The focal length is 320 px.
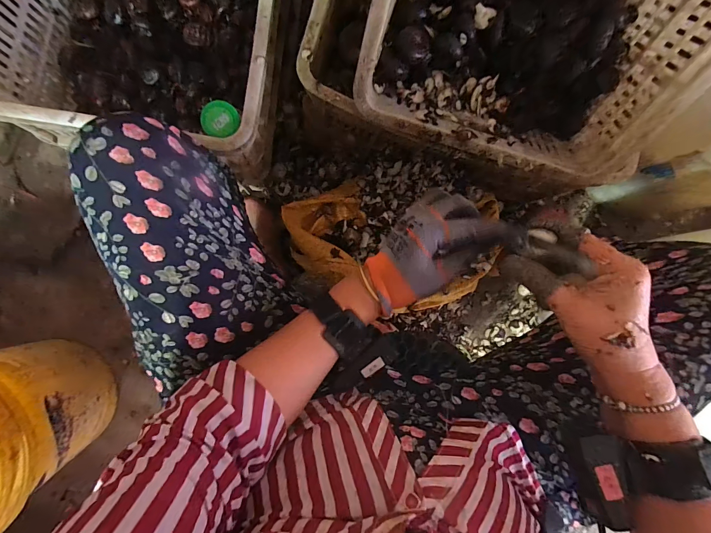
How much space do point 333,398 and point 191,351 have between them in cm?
14.3

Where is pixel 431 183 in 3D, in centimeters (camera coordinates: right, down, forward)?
(12.6, -13.7, 53.7)

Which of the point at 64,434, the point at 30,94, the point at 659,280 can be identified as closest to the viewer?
the point at 659,280

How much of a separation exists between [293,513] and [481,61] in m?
0.56

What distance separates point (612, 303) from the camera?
0.792ft

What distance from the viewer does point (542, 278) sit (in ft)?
0.86

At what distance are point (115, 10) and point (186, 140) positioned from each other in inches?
15.61

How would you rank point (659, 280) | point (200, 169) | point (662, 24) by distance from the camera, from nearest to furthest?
point (200, 169) < point (659, 280) < point (662, 24)

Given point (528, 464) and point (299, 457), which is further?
point (528, 464)

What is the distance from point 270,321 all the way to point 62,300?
64.7cm

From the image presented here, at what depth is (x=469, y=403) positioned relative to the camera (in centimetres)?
33.7

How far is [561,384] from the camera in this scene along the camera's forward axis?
0.32 m

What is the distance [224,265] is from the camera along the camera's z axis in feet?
0.94

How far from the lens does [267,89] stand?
0.52 metres

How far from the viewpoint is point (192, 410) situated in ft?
0.78

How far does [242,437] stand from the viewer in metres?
0.24

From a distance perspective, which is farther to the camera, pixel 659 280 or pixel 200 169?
pixel 659 280

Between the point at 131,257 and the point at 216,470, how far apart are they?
0.17 m

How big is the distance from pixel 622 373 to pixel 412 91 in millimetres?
400

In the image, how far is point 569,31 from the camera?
0.42 metres

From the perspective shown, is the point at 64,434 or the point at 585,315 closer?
the point at 585,315

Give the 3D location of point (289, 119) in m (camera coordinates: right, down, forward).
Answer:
(-0.139, -0.308, 0.678)

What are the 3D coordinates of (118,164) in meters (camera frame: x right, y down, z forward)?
(-0.180, -0.078, 0.246)
